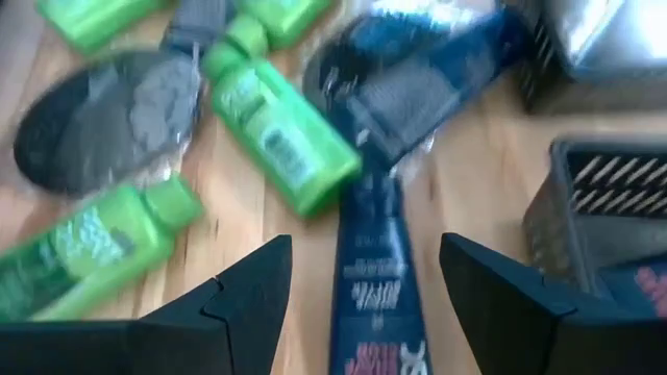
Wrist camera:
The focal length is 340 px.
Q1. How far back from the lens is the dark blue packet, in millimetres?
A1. 163 millimetres

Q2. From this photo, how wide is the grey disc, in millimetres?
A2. 100 millimetres

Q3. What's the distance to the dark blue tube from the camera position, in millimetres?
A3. 133 millimetres

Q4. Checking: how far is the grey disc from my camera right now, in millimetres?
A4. 174 millimetres

